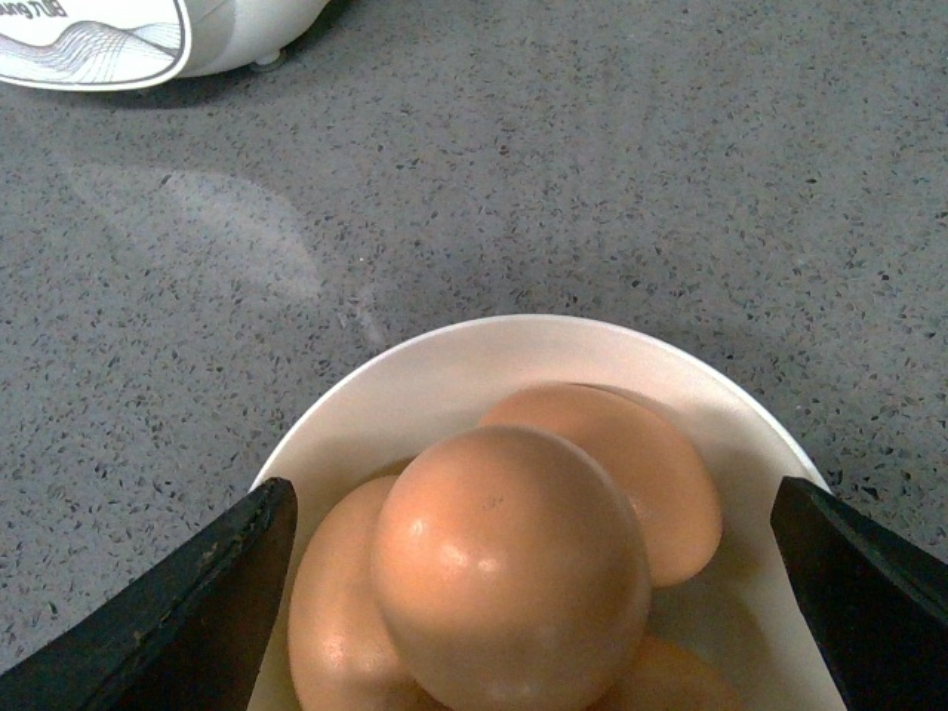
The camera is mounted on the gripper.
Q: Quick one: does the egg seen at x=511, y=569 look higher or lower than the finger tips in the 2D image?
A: lower
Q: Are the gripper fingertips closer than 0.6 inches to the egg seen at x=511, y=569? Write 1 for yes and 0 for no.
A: 0
